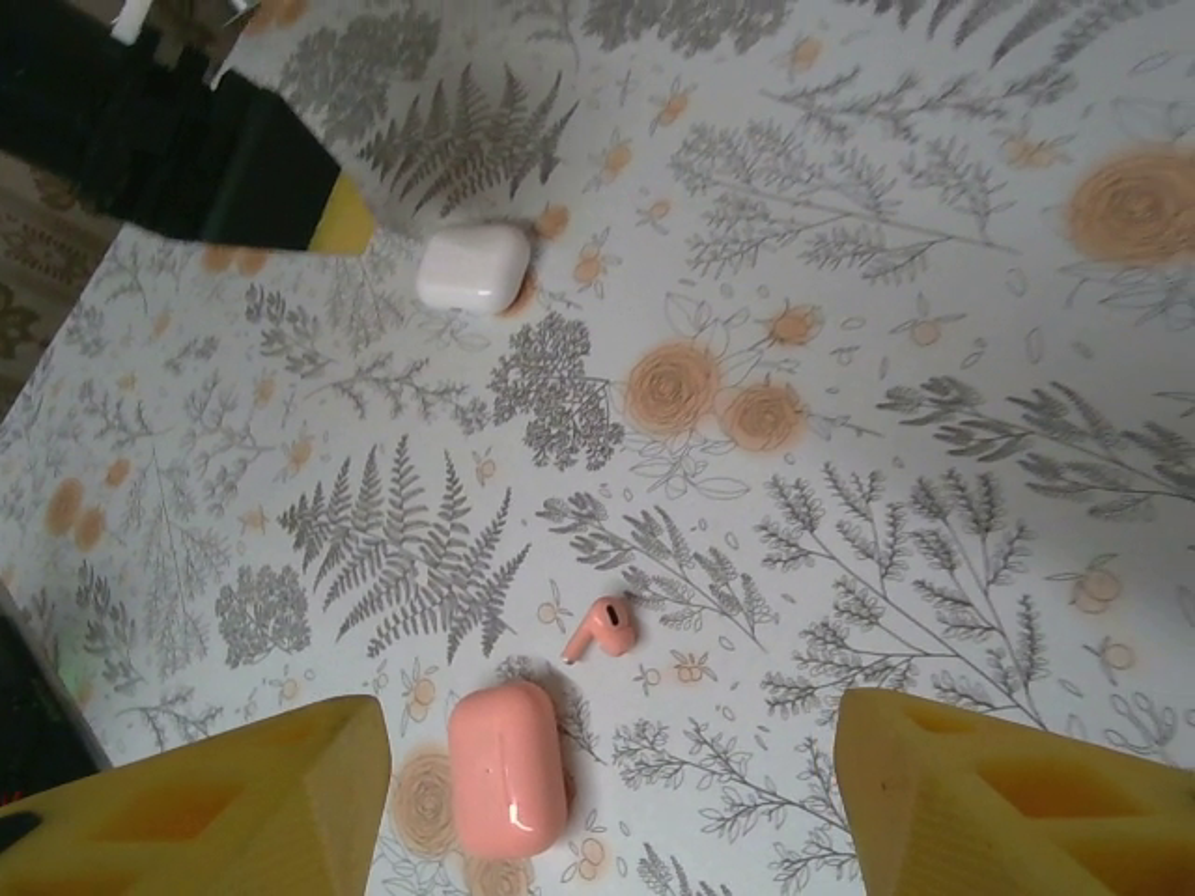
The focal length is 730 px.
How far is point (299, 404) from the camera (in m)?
0.404
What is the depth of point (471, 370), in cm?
35.4
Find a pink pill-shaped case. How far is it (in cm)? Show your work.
Pixel: (508, 768)
Edges: (450, 774), (565, 767)
Size in the image = √((565 − 450)² + (774 − 767)²) = 115 px
True size ≈ 4.3 cm
Depth = focal length × true size ÷ size in the image = 730 × 4.3 ÷ 115 = 27.3 cm
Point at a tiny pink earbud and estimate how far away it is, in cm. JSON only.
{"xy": [602, 626], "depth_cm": 26.8}
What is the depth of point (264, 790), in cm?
6.7
